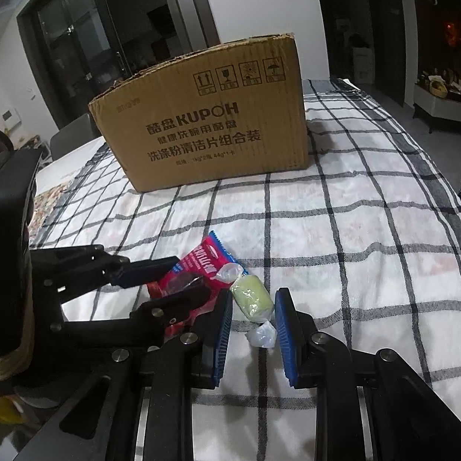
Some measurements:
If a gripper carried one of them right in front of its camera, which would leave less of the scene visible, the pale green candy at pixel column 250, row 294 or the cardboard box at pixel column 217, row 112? the cardboard box
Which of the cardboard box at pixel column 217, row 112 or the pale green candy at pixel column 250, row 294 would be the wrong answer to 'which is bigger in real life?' the pale green candy
